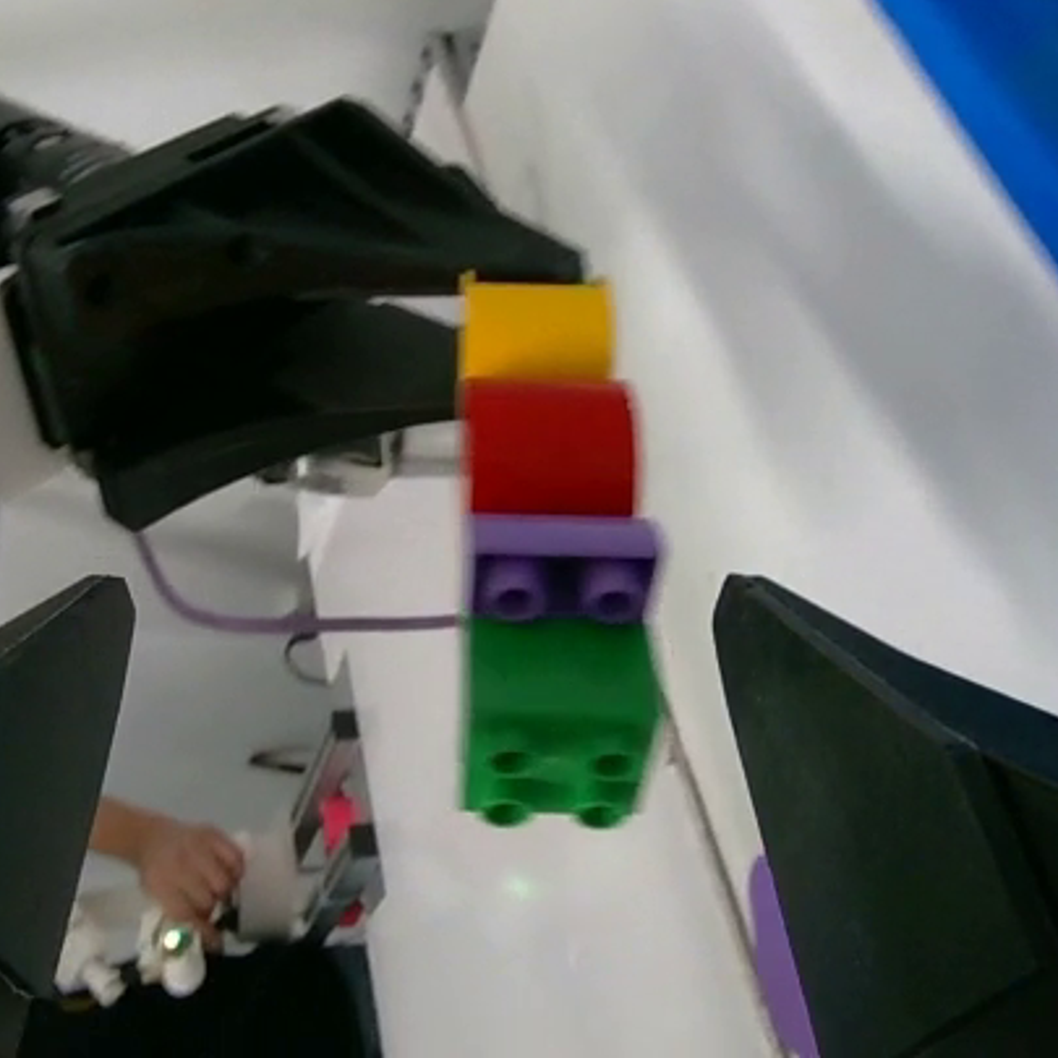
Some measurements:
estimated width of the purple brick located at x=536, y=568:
1.7 centimeters
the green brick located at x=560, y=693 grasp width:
3.1 centimeters
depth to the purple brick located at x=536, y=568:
17.5 centimeters
